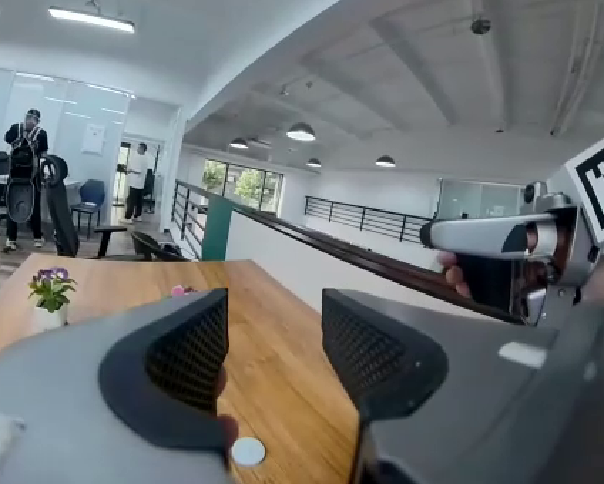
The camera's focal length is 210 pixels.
which nearer the spot at pixel column 217, row 157 vs the spot at pixel column 342, row 70	The spot at pixel column 342, row 70.
viewer distance to the spot at pixel column 151, row 36	1.98 metres.
depth gap the spot at pixel column 96, row 71 vs the spot at pixel column 180, row 259	0.40 metres.
direct distance the spot at pixel column 217, row 157–the spot at pixel column 195, row 137	0.87 metres.
camera depth of the spot at pixel column 304, row 73	3.24 metres.
